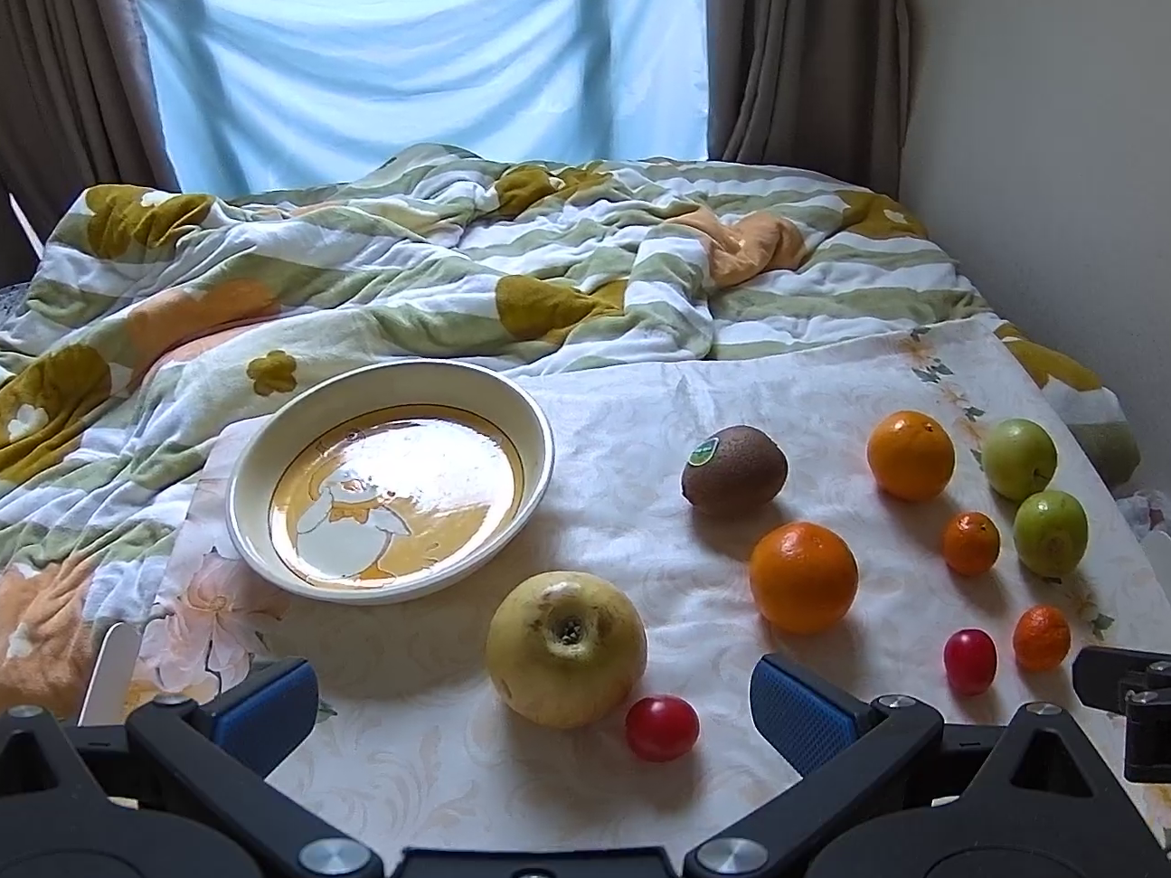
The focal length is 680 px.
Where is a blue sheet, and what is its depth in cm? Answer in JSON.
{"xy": [424, 59], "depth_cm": 125.4}
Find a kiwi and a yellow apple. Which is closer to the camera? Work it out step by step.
Kiwi: at (732, 470), depth: about 35.6 cm
Yellow apple: at (564, 646), depth: about 27.1 cm
Compare the depths: 27.1 < 35.6
Closer: yellow apple
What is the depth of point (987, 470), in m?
0.369
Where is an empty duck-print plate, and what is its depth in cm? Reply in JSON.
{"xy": [388, 477], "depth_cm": 41.1}
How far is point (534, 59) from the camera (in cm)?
127.8
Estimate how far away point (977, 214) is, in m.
0.974
